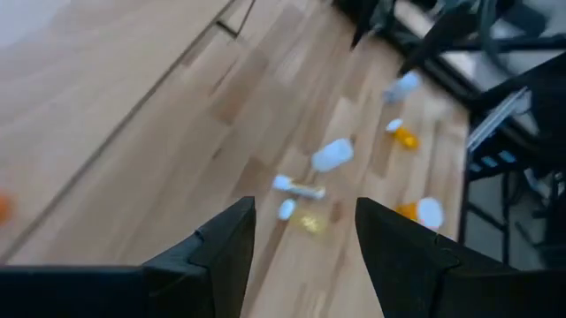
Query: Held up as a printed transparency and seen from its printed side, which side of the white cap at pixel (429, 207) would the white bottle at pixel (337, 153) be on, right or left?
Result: left
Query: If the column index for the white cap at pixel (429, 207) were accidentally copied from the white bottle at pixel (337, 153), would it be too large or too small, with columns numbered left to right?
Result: too small
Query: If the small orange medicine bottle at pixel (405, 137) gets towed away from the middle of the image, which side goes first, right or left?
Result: right
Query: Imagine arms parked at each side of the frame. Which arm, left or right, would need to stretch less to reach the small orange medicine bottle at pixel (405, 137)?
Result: right
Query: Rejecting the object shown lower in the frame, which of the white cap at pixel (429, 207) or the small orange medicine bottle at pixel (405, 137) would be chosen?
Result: the small orange medicine bottle
